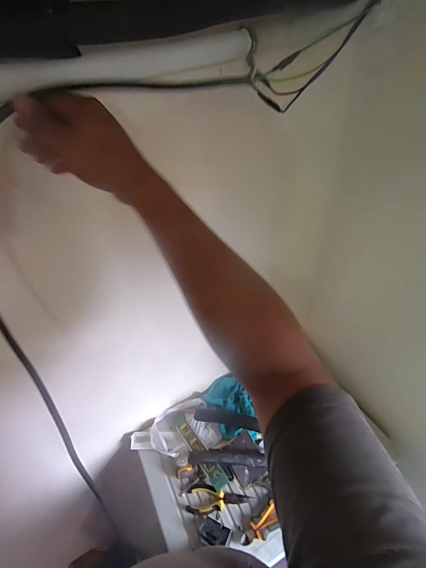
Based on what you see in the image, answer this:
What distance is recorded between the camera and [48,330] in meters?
0.524

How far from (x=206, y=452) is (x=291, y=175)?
71.8cm

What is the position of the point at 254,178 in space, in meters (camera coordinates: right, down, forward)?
(0.095, -0.240, 0.665)

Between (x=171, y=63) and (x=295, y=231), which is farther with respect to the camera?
(x=295, y=231)

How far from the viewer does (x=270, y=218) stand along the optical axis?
701 mm

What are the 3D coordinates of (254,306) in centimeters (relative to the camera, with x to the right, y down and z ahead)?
(4.4, 2.5, 31.2)

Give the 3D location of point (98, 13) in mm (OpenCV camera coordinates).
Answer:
(-116, -275, 296)

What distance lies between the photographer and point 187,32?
0.360 m

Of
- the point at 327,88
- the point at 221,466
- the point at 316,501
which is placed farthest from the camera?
the point at 221,466

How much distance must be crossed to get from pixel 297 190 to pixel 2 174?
1.820 feet

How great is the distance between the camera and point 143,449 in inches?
31.43

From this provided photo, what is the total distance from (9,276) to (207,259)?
1.078 feet

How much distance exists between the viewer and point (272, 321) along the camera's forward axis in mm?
305

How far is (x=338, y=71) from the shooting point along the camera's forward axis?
1.727ft

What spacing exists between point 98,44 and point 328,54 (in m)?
0.359

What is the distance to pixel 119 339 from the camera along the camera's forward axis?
682mm

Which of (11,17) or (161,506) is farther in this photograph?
(161,506)

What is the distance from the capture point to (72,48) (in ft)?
1.000

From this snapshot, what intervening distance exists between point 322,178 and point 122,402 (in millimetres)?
740

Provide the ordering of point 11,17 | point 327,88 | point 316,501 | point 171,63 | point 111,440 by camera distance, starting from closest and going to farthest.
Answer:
point 316,501 → point 11,17 → point 171,63 → point 327,88 → point 111,440

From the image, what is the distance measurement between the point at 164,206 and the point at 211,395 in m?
0.733

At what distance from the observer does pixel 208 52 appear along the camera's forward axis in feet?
1.265

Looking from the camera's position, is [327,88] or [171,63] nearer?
[171,63]
